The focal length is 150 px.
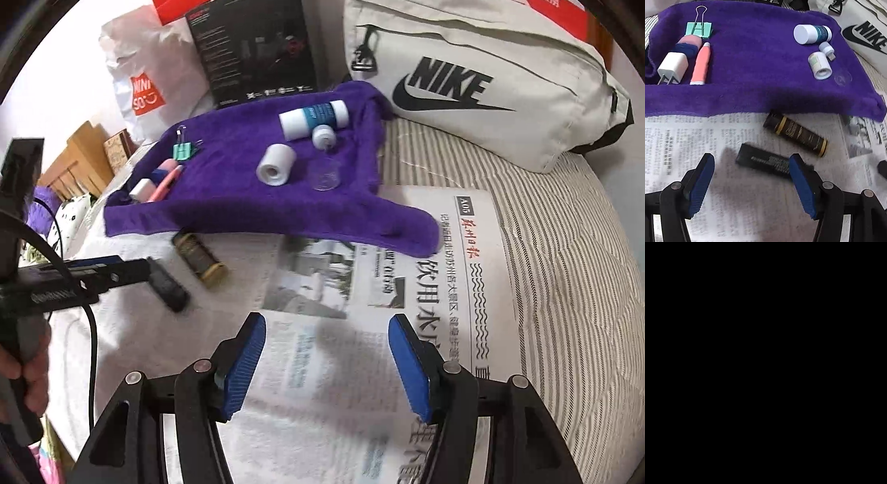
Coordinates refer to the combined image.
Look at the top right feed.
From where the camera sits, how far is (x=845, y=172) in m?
0.164

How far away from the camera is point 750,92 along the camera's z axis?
0.442ft

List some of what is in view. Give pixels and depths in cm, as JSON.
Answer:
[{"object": "newspaper", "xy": [657, 143], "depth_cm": 12.4}]

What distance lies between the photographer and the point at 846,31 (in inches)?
10.28

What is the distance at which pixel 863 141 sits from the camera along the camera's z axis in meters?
0.192

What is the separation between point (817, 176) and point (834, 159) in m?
0.099

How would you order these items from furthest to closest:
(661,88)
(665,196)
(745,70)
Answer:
(745,70)
(661,88)
(665,196)

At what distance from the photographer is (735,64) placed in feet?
0.596

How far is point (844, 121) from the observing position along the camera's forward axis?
197 mm

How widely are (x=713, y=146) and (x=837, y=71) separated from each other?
22.8 cm

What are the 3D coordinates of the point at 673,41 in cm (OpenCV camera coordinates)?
(-13.7, -12.0, 16.9)

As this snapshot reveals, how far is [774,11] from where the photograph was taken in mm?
228

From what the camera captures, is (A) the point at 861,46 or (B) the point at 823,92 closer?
(B) the point at 823,92

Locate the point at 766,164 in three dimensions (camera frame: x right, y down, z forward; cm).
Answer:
(0.1, 4.1, 13.6)

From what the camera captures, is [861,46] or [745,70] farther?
[861,46]

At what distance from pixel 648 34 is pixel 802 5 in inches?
15.18

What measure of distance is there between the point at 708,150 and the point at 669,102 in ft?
0.206

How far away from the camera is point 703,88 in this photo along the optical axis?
0.404ft
